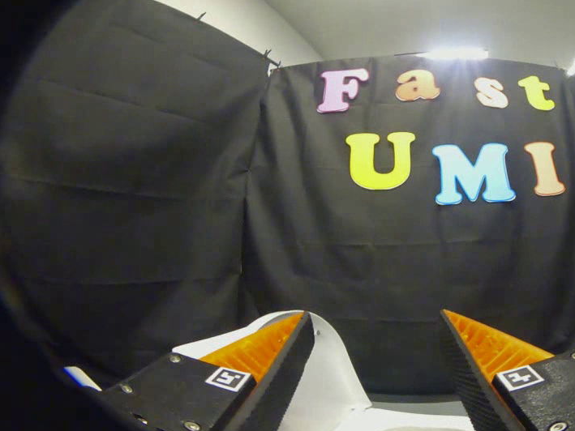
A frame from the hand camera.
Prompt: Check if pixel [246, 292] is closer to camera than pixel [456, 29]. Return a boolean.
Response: true

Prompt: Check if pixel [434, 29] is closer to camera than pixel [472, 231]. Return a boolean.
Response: false

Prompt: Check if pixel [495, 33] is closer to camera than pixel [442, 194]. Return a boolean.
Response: false

